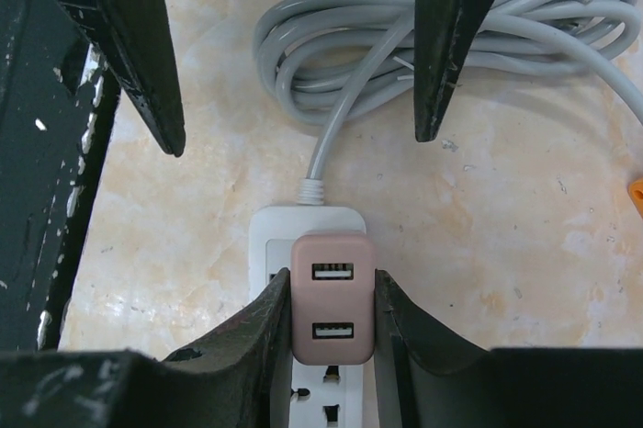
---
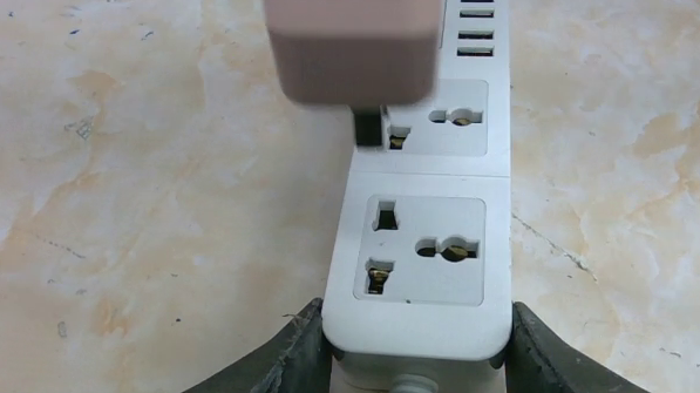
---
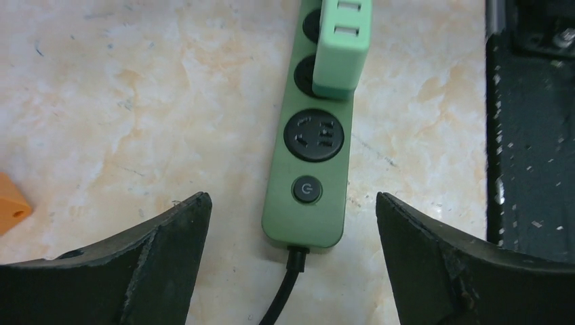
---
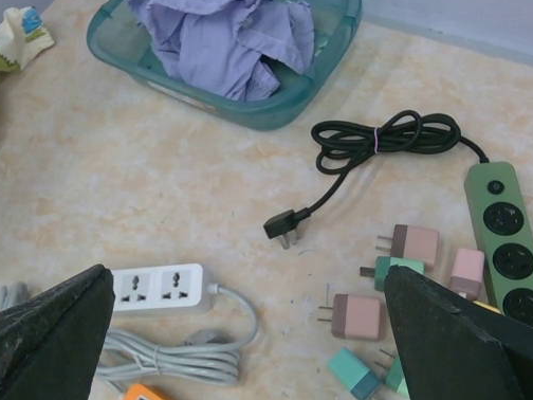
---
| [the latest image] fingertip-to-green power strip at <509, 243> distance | 378 millimetres |
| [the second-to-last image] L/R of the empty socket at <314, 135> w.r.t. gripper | right |
